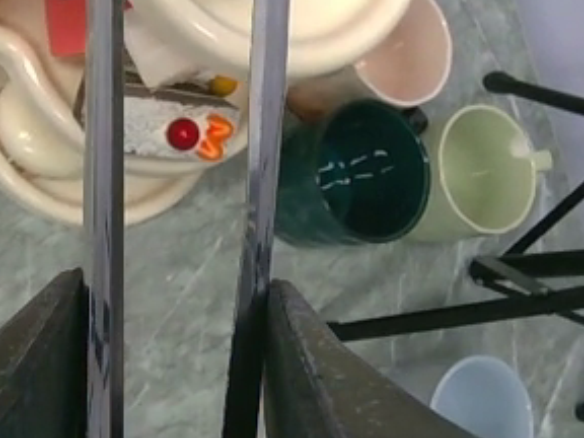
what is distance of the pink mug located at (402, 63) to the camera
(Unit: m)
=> 0.548 m.
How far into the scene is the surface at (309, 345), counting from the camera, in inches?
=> 4.2 in.
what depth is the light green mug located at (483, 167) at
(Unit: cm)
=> 57.4 cm.
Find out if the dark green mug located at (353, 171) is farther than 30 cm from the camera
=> Yes.
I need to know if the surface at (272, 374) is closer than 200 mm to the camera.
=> Yes.
